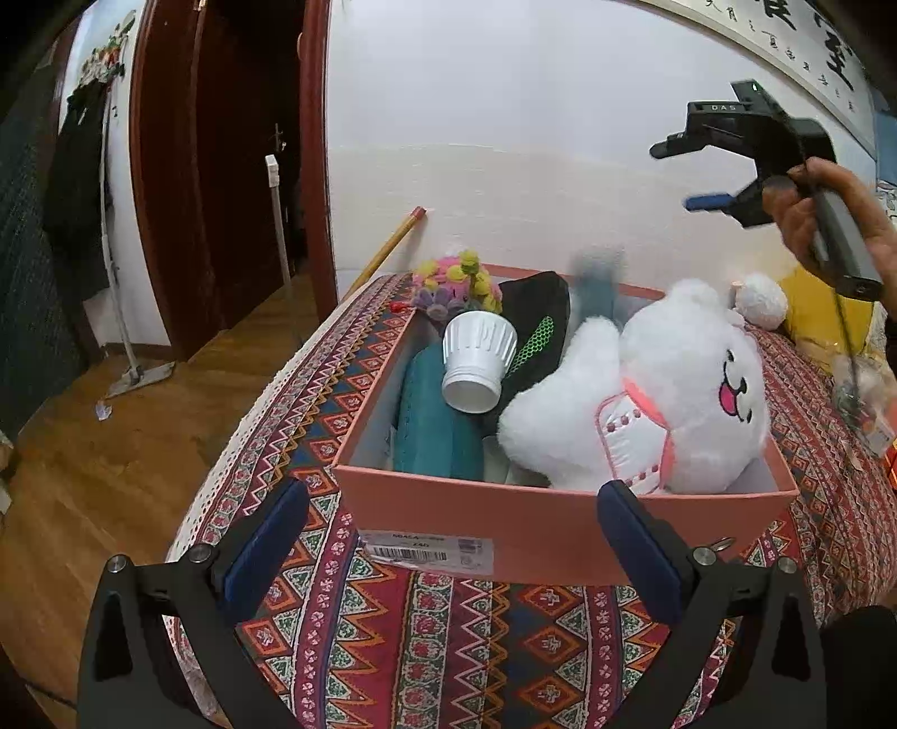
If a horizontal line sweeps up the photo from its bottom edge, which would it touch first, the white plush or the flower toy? the white plush
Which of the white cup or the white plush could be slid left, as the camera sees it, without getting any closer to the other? the white cup
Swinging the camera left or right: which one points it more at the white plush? right
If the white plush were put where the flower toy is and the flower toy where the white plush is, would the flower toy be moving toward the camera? yes
